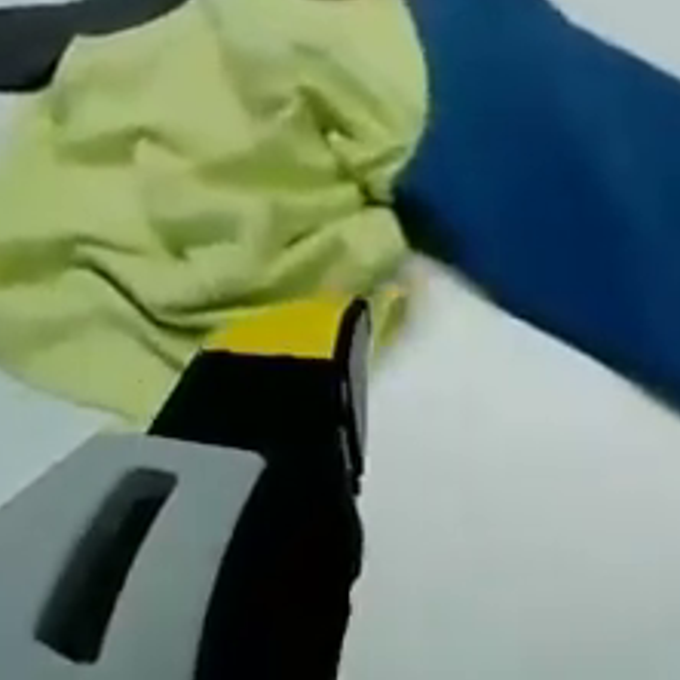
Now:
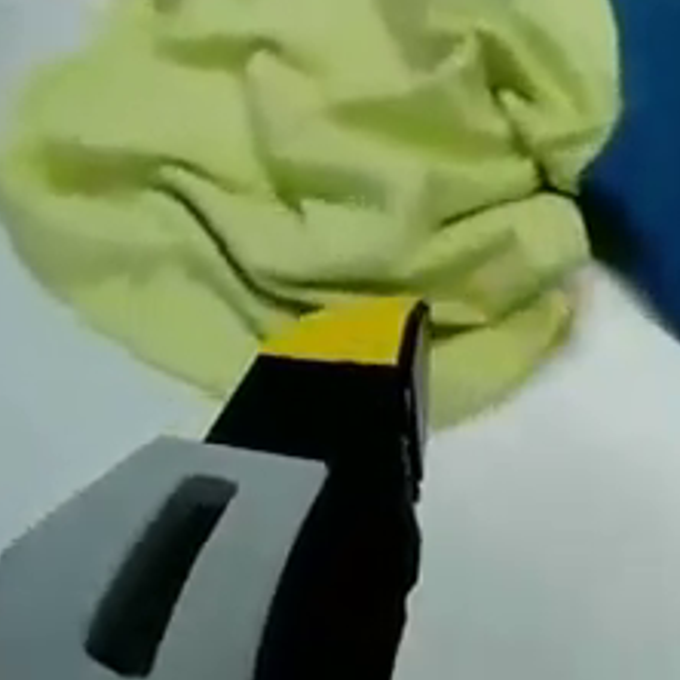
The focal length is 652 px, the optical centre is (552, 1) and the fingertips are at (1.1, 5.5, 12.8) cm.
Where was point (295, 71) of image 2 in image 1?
[170, 150]
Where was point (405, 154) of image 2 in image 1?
[255, 195]
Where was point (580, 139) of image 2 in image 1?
[389, 157]
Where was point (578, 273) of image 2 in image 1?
[408, 267]
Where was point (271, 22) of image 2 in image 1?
[146, 115]
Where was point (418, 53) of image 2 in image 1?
[260, 115]
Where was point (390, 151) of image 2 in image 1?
[244, 195]
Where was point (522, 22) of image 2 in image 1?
[337, 73]
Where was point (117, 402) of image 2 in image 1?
[69, 443]
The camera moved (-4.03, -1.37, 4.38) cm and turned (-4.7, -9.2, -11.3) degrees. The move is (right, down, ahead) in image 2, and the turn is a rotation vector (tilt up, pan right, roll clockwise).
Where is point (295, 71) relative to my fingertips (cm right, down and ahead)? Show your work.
In image 1: (170, 150)
Lens distortion: too large to triangulate
Depth by eye ~ 25.1 cm
Right of the camera ~ -10.5 cm
Down from the camera ~ 2.9 cm
Offset = (right, down, depth) - fingertips = (-10.5, 2.9, 25.1) - (1.1, 5.5, 12.8) = (-11.6, -2.6, 12.3) cm
Would the fingertips close on that exact spot? no
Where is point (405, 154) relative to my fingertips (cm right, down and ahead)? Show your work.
In image 1: (255, 195)
Lens distortion: too large to triangulate
Depth by eye ~ 20.8 cm
Right of the camera ~ -4.9 cm
Down from the camera ~ 5.1 cm
Offset = (right, down, depth) - fingertips = (-4.9, 5.1, 20.8) - (1.1, 5.5, 12.8) = (-6.0, -0.4, 8.0) cm
Would the fingertips close on that exact spot? no
